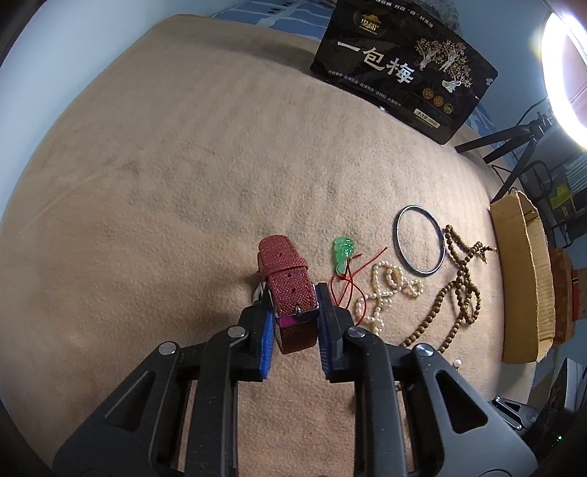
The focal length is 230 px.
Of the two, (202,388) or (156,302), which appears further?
(156,302)

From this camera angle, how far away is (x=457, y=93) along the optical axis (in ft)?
0.680

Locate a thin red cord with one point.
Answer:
(345,277)

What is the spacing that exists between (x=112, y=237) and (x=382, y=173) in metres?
0.248

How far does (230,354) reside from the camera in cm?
6.6

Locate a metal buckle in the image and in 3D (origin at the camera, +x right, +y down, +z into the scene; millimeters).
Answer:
(298, 315), at (2, 38, 96)

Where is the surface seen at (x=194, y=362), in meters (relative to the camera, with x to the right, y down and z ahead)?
(-0.034, 0.045, 0.063)

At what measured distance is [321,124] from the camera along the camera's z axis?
8.48 inches

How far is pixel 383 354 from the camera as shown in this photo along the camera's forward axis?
0.063 m

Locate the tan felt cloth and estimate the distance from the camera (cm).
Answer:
[165,165], 15.6 cm

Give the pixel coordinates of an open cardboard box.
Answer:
(525, 279)

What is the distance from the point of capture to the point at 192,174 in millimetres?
160

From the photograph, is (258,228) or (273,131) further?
(273,131)

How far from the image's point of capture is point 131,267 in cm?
12.6

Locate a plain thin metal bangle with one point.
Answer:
(420, 240)

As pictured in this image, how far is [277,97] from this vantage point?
0.702ft

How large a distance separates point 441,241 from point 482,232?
0.117 metres

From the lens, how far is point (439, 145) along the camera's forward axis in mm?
279

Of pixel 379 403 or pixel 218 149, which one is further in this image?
pixel 218 149

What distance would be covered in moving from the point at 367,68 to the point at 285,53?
12.0 cm

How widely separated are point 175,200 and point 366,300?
0.162 meters

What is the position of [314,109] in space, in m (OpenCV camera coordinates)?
(0.023, -0.133, 0.222)

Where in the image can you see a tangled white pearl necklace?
(389, 286)
